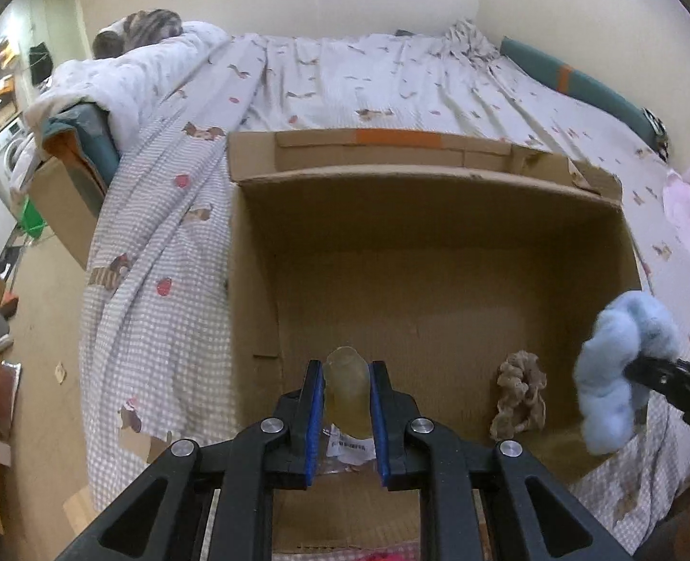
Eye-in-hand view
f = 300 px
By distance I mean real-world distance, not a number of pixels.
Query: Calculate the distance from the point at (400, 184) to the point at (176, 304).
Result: Measured in 3D, the distance from the point at (400, 184) to the point at (176, 304) is 24 centimeters.
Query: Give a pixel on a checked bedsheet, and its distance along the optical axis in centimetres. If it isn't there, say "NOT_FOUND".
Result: (158, 349), 23 centimeters
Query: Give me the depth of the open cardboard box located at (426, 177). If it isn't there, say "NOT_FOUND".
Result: From the lens, the open cardboard box located at (426, 177) is about 14 centimeters away.
